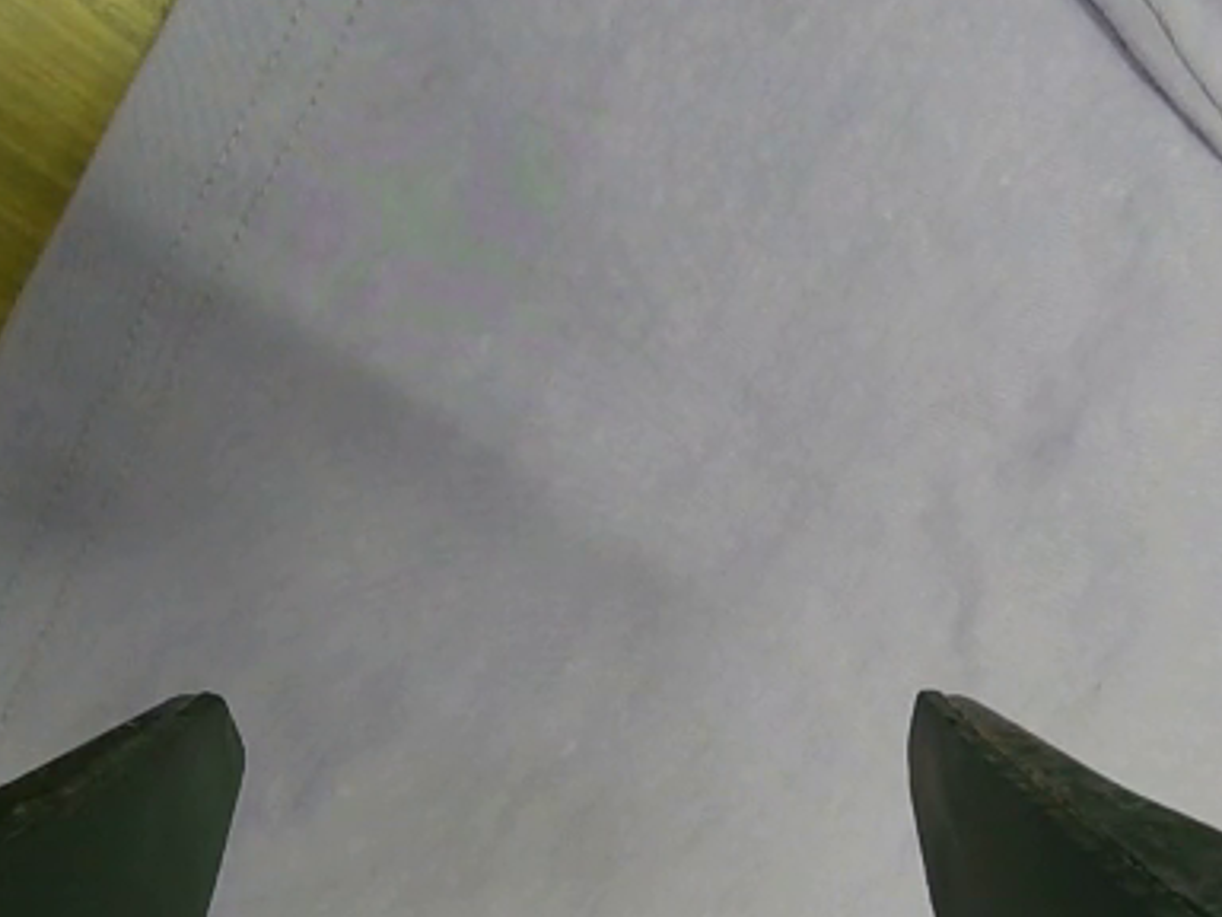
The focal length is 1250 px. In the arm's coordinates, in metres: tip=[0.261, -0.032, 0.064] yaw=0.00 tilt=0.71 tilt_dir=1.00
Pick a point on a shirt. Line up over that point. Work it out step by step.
Shirt: pixel (262, 313)
Going straight down, the gripper lands at: (436, 590)
Offset right in the image: about -0.024 m
Offset up in the image: about 0.045 m
Image right, in the arm's axes = (cos(yaw), sin(yaw)) = (cos(0.00), sin(0.00)) = (1.000, 0.000)
Image up, in the arm's axes = (-sin(yaw), cos(yaw)) = (0.000, 1.000)
Move = offset right * image right + offset up * image up = -0.024 * (1.000, 0.000) + 0.045 * (0.000, 1.000) = (-0.024, 0.045) m
Target = tip + move = (0.261, -0.032) + (-0.024, 0.045) = (0.237, 0.013) m
Length of the move = sqrt((-0.024)^2 + 0.045^2) = 0.051 m
Lined up already (within 0.02 m)? 0.051 >= 0.02, so no
